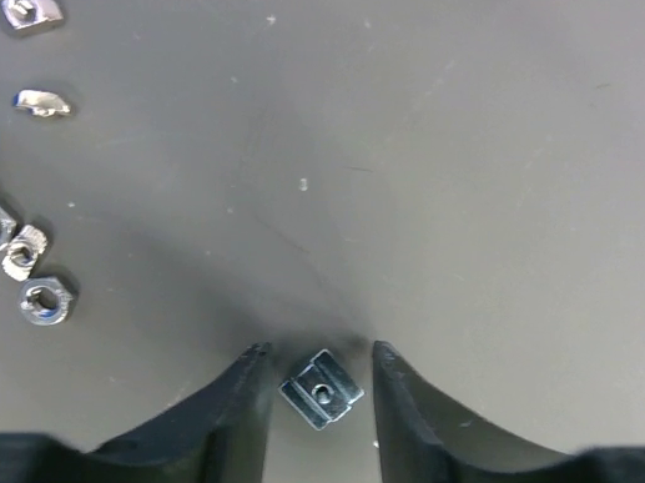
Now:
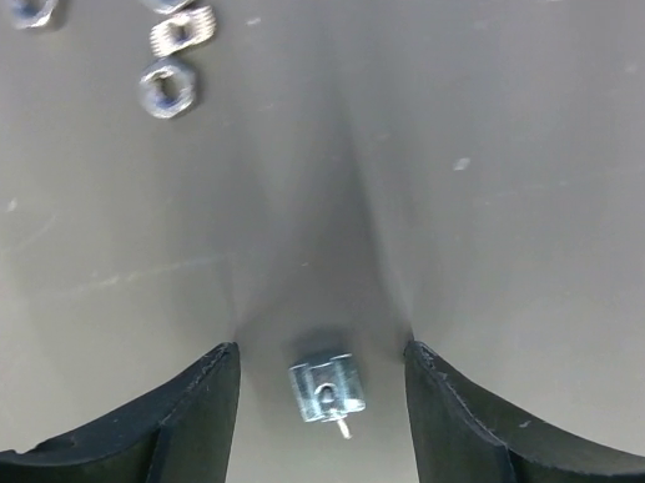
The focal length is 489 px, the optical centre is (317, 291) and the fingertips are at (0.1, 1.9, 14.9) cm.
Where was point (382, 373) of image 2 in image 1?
[362, 373]
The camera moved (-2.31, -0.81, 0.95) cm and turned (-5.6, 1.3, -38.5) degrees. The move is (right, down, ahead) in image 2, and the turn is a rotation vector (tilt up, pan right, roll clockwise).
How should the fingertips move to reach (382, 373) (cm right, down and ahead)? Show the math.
Same point in image 1: (362, 373)
Lens distortion: small
Corrected for the turn = (362, 373) rotated by (5.6, -1.3, 38.5) degrees = (307, 334)
Disparity in x = 307 - 382 = -75 px
Pixels from centre = 307 - 317 = -10 px
Depth = (focal length * move right - pixels from centre * move ahead) / disparity = (489 * (-2.31) - (-10) * 0.95) / (-75) = (-1129.59 - (-9.5)) / (-75) = -1120.09 / (-75) = 14.9 cm
Right of the camera = (x - centre x) * depth / focal length = (382 - 317) * 14.9 / 489 = 2.0 cm
Down from the camera = (y - centre y) * depth / focal length = (373 - 291) * 14.9 / 489 = 2.5 cm
Offset = (right, down, depth) - fingertips = (2.0, 2.5, 14.9) - (0.1, 1.9, 14.9) = (1.9, 0.6, 0.0) cm
Is that point where the fingertips would close? yes
